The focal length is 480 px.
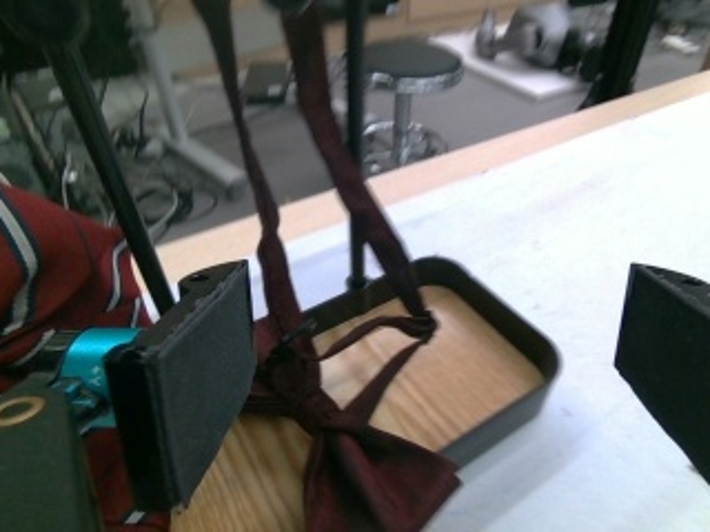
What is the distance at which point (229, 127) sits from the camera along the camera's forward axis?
1928 millimetres

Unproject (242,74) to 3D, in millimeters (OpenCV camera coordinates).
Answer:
(-508, -878, 2236)

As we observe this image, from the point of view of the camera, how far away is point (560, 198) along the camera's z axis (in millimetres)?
363

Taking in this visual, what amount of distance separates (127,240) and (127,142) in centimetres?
181.1

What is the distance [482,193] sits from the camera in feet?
1.220

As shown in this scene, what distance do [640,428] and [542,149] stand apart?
0.310 m

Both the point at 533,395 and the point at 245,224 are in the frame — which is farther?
the point at 245,224

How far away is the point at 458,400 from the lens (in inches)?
8.86

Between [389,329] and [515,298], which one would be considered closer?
[389,329]

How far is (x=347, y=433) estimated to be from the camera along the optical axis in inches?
8.05

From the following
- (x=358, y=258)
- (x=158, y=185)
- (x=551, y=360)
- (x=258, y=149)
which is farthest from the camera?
(x=258, y=149)

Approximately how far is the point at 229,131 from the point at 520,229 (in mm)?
1741

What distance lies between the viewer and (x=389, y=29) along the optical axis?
8.666ft

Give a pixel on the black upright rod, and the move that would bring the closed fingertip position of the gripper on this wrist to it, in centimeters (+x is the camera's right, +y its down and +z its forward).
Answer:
[356,134], offset (-1.7, -6.0, 8.2)

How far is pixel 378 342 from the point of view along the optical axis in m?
0.252

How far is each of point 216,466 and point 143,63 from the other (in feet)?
8.469

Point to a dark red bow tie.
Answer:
(356, 459)

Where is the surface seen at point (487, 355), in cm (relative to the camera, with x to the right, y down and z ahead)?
(6.8, 4.6, 24.3)

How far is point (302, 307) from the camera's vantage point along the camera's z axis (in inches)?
11.35
